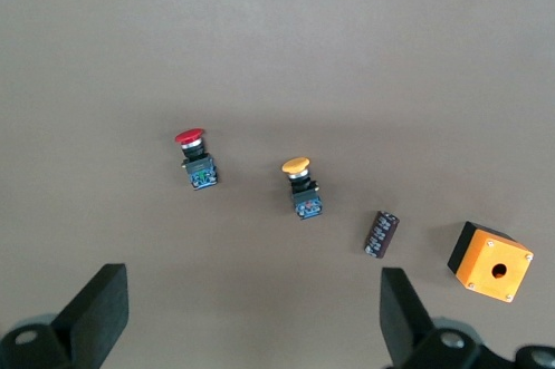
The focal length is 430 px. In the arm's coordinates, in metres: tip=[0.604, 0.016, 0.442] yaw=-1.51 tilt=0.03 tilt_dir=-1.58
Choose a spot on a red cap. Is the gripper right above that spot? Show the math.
Red cap: pixel (188, 136)
Going straight down, the gripper lands at: (266, 126)
Offset right in the image ≈ -0.103 m
Offset up in the image ≈ -0.007 m
Image right, in the arm's axes = (cos(yaw), sin(yaw)) = (cos(-1.51), sin(-1.51)) = (0.061, -0.998)
Image up, in the arm's axes = (-sin(yaw), cos(yaw)) = (0.998, 0.061)
Move = offset right × image right + offset up × image up = -0.103 × (0.061, -0.998) + (-0.007) × (0.998, 0.061) = (-0.013, 0.102) m
New position = tip + move = (0.604, 0.016) + (-0.013, 0.102) = (0.591, 0.118) m
Distance to move = √((-0.013)² + 0.102²) = 0.103 m
Lined up (within 0.02 m)? 0.103 ≥ 0.02, so no
